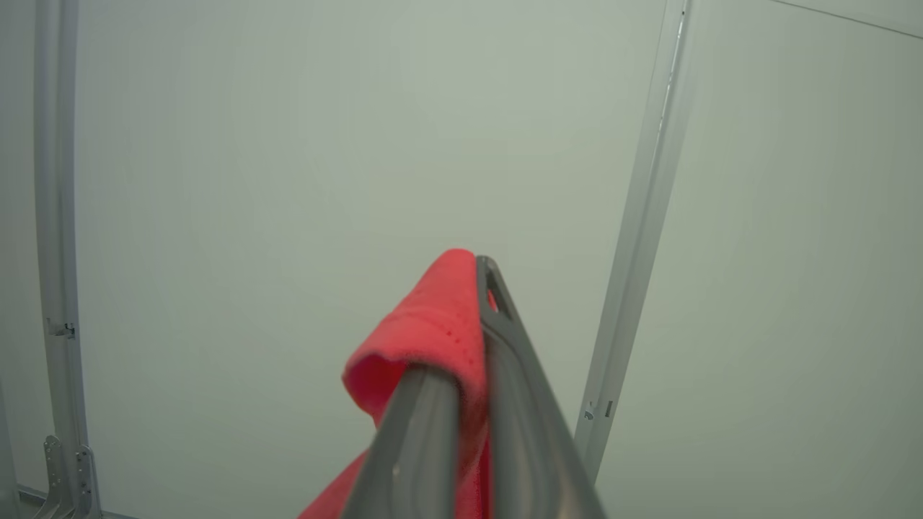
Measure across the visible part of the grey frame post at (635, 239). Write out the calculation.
Physical size ≈ 7.1 cm
Endpoints: (618, 236), (657, 244)
Size in pixels = √((657 − 618)² + (244 − 236)²) = 40 px
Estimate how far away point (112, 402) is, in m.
0.646
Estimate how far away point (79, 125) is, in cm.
54.9
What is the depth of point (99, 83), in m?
0.537
